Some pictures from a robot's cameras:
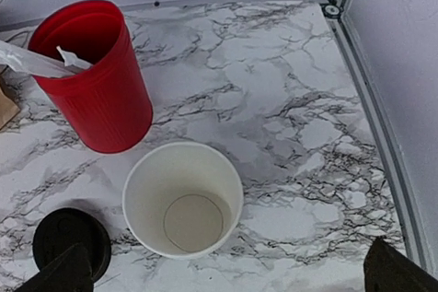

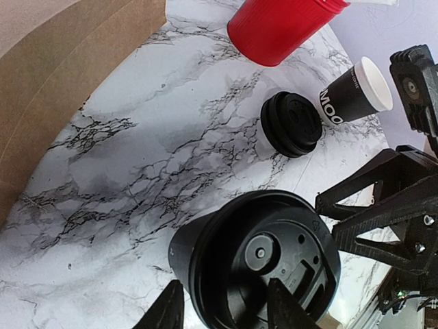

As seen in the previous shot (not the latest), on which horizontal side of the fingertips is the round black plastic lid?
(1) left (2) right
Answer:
1
